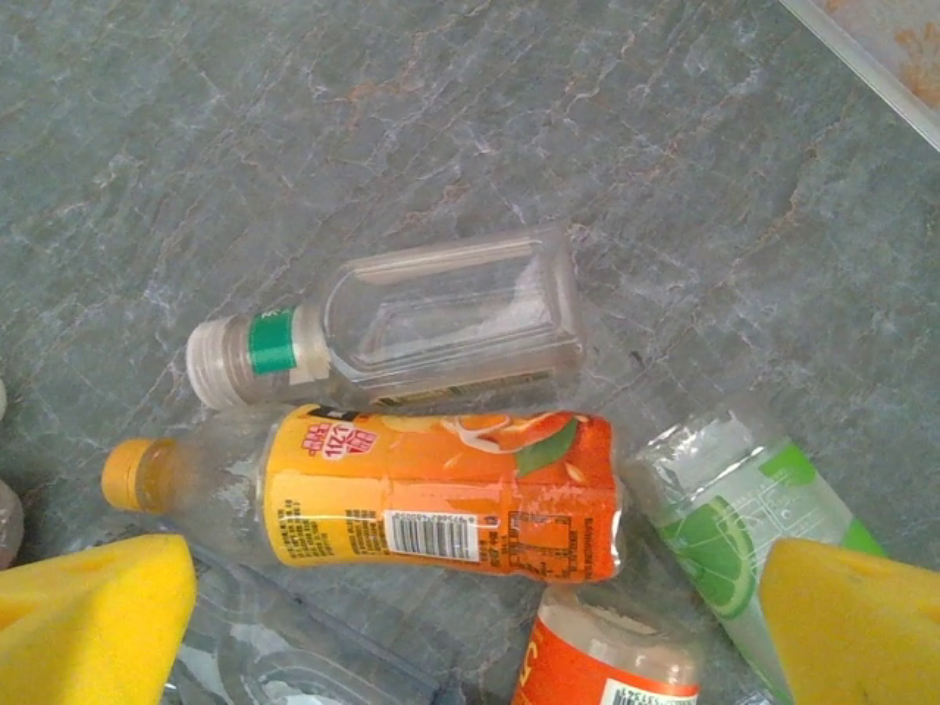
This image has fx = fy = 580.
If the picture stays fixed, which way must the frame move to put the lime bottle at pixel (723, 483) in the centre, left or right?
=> Right.
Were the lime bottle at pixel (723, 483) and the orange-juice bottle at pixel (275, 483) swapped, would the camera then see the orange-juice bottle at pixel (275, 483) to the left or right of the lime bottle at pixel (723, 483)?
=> Right.
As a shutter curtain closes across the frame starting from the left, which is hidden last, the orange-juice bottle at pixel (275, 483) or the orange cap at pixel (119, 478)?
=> The orange-juice bottle.
